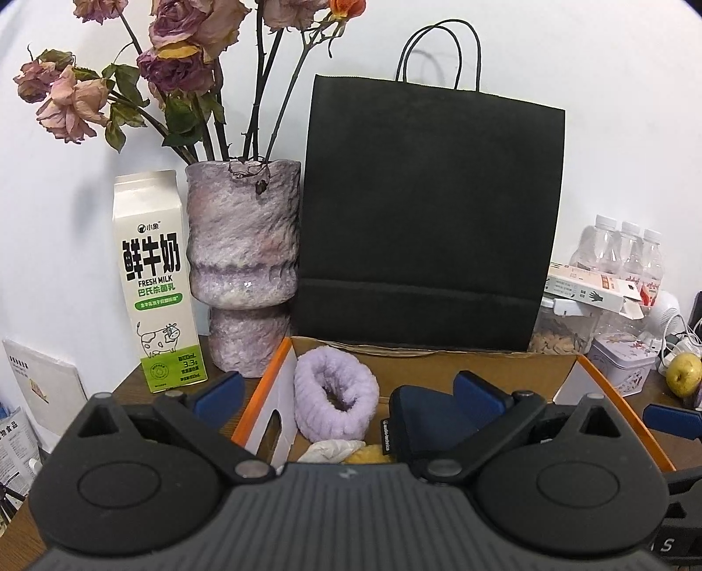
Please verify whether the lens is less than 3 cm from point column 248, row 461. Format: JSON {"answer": false}
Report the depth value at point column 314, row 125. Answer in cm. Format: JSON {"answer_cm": 27.4}
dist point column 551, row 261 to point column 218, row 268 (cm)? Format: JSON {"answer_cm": 44.0}
